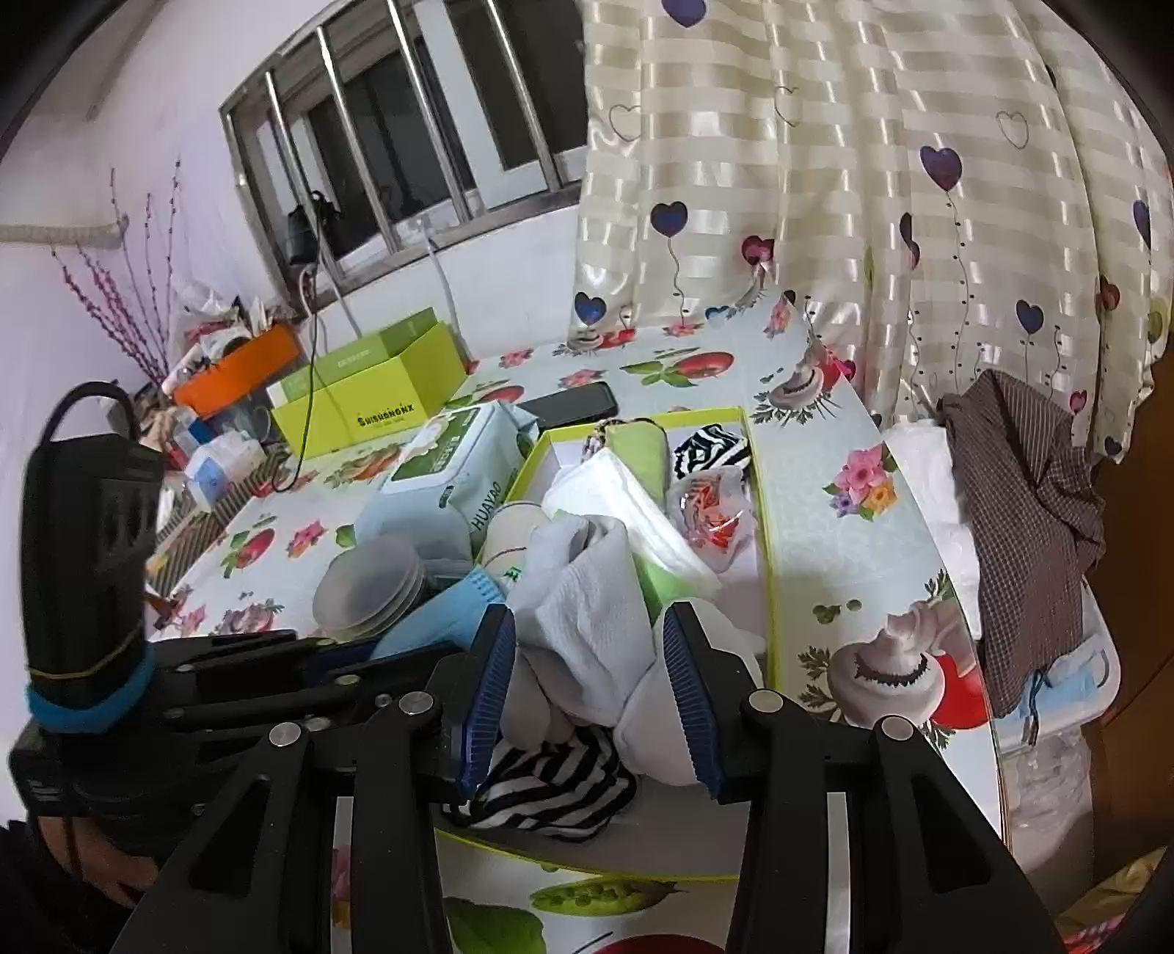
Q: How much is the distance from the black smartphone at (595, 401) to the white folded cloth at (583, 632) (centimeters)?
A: 31.9
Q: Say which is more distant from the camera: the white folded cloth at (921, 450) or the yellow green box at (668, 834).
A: white folded cloth
